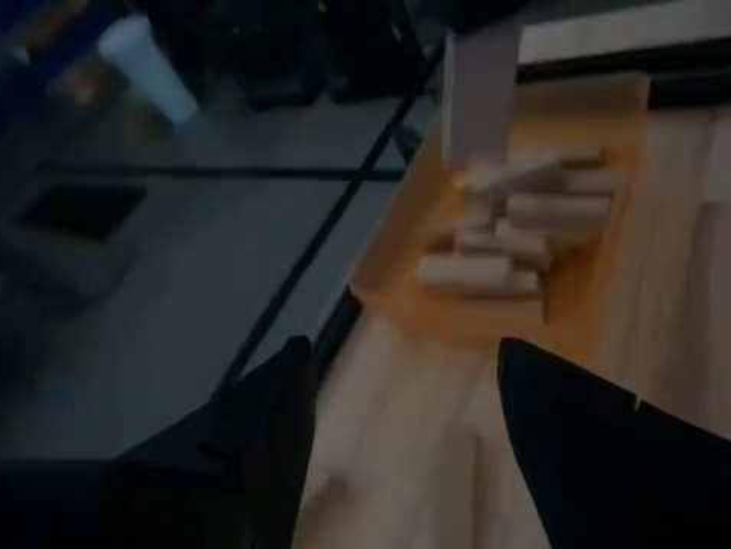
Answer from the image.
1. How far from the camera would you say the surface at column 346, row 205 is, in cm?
198
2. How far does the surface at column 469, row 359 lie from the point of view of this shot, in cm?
38
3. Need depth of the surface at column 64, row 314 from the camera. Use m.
2.44
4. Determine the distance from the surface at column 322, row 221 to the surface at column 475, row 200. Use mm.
1570
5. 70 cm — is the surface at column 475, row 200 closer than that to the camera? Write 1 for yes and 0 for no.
1
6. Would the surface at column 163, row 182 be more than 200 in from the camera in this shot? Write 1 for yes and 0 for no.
0
